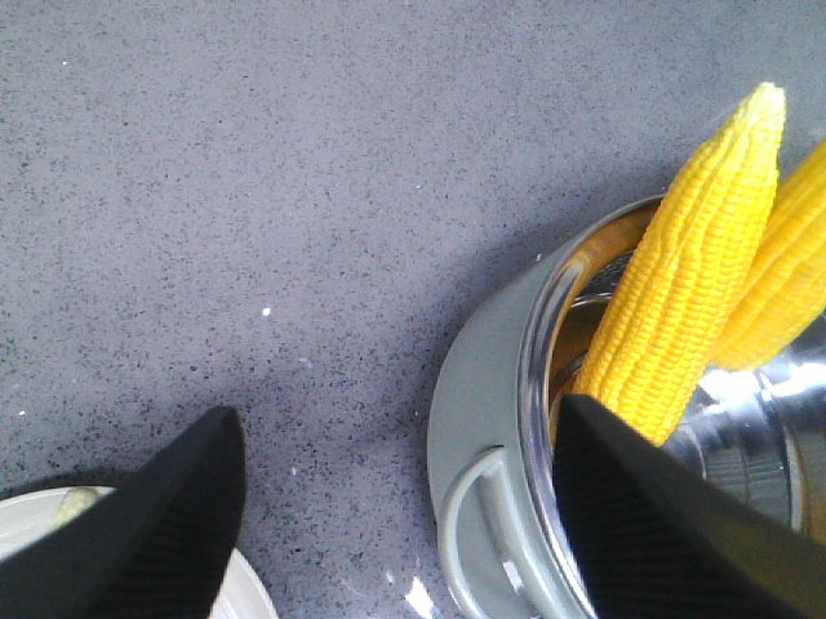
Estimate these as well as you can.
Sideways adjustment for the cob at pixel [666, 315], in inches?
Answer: Right 5in.
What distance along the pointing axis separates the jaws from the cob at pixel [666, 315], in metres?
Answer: Approximately 0.15m.
